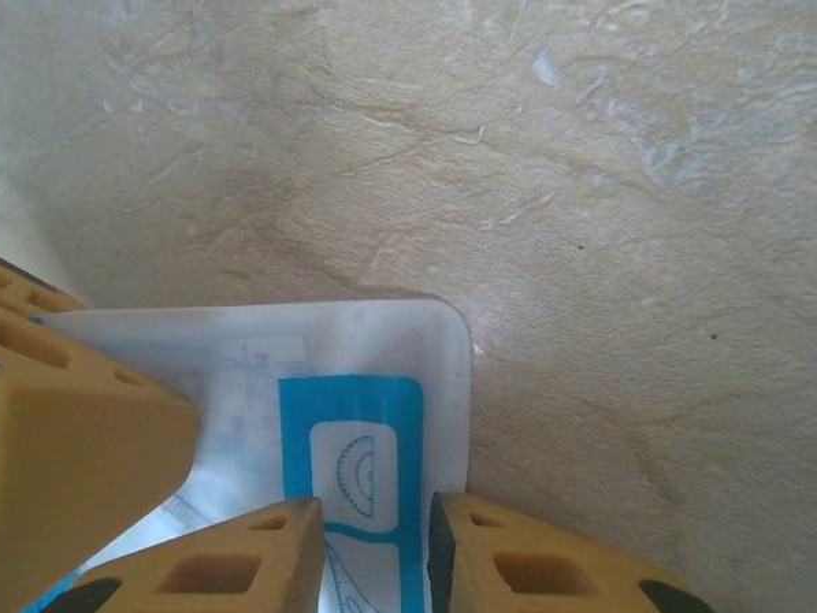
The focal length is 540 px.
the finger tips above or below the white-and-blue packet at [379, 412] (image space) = below
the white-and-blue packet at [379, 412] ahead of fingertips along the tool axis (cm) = 0.6
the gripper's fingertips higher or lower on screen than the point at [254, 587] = higher
